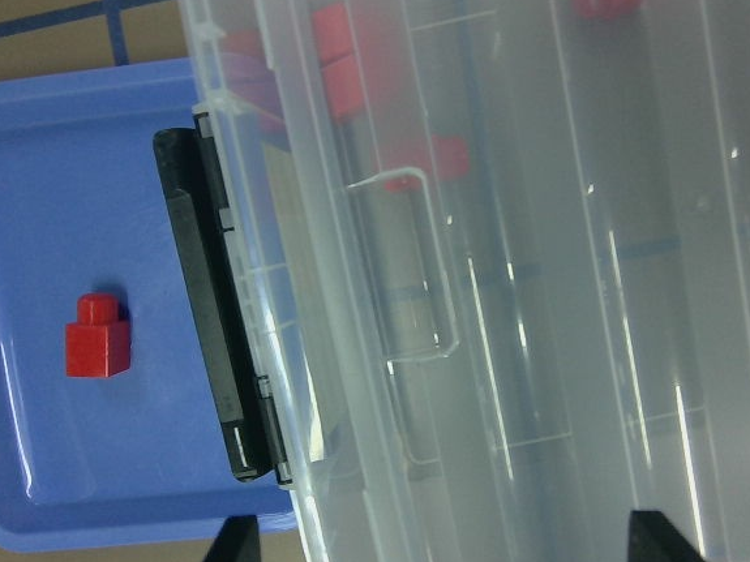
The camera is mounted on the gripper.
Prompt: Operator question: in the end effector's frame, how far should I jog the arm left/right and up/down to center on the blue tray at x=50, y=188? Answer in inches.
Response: 10.3in left; 4.4in up.

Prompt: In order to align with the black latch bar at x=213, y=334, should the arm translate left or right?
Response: Left.

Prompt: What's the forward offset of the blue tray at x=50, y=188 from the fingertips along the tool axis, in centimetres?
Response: 28.9cm.

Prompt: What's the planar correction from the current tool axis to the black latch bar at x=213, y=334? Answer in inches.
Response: 4.0in left; 1.2in up.

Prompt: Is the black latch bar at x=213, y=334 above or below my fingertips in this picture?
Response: Above.

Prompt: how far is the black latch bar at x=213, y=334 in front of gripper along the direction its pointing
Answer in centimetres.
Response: 13.9cm.

